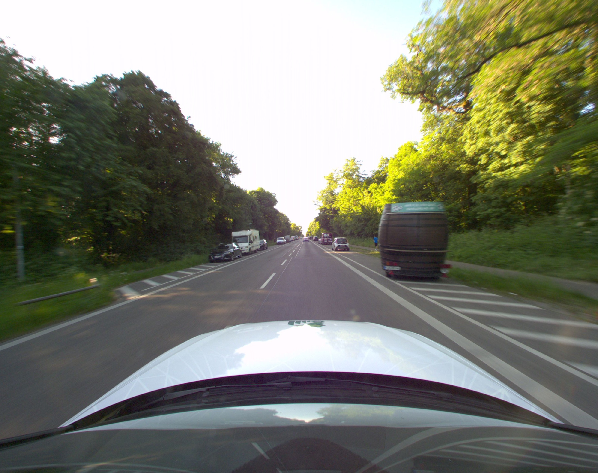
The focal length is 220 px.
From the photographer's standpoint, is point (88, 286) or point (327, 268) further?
point (327, 268)

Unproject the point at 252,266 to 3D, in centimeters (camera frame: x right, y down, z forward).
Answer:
(-287, 176, 1277)

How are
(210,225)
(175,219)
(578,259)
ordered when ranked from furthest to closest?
1. (210,225)
2. (175,219)
3. (578,259)

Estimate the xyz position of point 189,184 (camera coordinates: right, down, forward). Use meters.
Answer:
(-9.01, -3.97, 17.67)

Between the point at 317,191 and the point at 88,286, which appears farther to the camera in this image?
the point at 317,191

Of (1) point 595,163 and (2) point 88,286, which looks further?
(1) point 595,163

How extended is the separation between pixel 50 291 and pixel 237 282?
470 centimetres

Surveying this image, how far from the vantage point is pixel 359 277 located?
8.36 metres

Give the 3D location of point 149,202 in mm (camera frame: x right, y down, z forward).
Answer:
(-11195, -2361, 16331)

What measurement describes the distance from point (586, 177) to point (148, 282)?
1939 centimetres

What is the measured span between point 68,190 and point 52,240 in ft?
23.4

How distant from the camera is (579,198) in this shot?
921 centimetres

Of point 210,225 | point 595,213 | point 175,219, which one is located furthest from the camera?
point 210,225

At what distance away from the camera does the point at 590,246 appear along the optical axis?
8.10 m

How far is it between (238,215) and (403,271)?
3235 cm

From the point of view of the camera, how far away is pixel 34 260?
36.0ft

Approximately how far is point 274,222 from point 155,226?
60.1 meters

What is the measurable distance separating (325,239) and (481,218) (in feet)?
87.0

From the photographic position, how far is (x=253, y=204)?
60739 millimetres

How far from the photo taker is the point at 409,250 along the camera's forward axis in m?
7.21

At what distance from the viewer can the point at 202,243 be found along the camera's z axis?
28.3 m

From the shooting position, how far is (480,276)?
7.48 metres

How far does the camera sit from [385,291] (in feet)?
20.2
